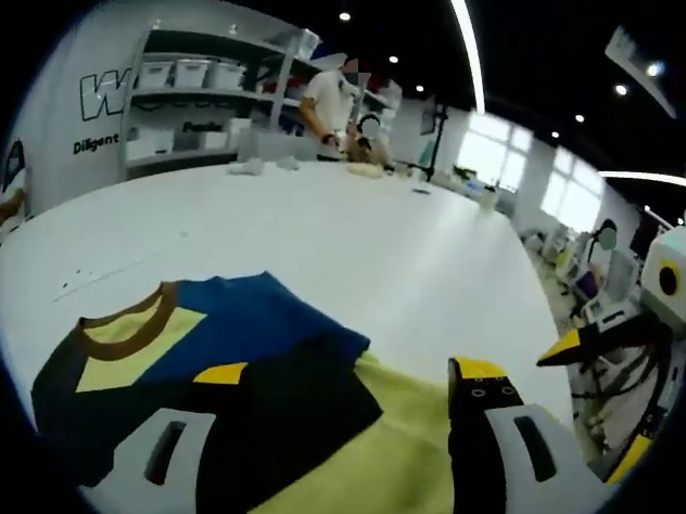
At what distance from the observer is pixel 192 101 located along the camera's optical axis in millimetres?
1611

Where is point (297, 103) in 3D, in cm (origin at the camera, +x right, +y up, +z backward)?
(-50.9, 169.5, -210.8)

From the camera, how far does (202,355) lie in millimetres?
147

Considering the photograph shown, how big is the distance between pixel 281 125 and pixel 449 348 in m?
3.293

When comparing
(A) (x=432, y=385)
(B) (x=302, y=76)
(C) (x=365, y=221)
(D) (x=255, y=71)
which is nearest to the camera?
(A) (x=432, y=385)

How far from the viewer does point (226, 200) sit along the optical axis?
46.4 centimetres

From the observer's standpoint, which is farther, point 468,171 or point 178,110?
point 468,171

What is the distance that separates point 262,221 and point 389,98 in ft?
16.106

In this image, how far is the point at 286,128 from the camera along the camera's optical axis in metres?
2.799

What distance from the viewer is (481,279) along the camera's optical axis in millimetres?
367

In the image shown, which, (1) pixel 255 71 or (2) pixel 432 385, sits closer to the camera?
(2) pixel 432 385

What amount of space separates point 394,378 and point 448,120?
19.901 feet

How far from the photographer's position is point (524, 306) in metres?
0.311

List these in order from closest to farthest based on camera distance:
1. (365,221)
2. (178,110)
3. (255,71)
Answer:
(365,221) < (178,110) < (255,71)

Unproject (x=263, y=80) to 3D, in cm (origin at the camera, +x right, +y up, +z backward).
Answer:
(-103.7, 224.8, -217.8)

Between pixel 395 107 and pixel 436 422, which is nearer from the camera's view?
pixel 436 422

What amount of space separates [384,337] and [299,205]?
0.382 meters

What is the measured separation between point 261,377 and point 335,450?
7.5 centimetres

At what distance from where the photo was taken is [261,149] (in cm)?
101.9

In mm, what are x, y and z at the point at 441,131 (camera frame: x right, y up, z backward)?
(825, 1065, -1619)

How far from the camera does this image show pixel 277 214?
1.451ft

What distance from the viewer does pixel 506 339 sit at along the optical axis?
230 millimetres

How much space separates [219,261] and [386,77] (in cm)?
531.9
